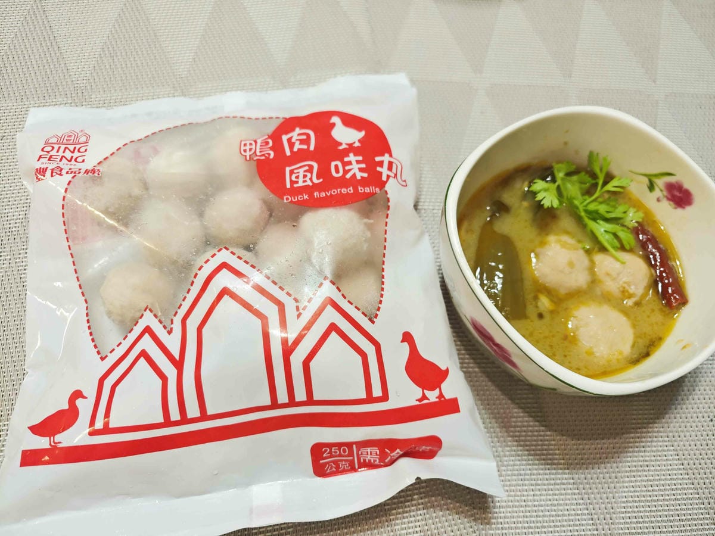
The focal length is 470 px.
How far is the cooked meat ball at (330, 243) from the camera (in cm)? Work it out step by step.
Opposite edges: (333, 208), (333, 280)
Actual size ≈ 3.4 cm
Apparent size = 280 - 208 = 72 px
Depth = focal length · actual size / apparent size = 470 · 3.4 / 72 = 22.2 cm
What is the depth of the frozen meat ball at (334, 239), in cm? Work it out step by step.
Opposite edges: (334, 208), (334, 280)
Actual size ≈ 3.4 cm
Apparent size = 280 - 208 = 72 px
Depth = focal length · actual size / apparent size = 470 · 3.4 / 72 = 22.2 cm
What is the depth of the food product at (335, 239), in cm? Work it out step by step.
Opposite edges: (300, 231), (370, 231)
Actual size ≈ 3.3 cm
Apparent size = 370 - 300 = 70 px
Depth = focal length · actual size / apparent size = 470 · 3.3 / 70 = 22.2 cm
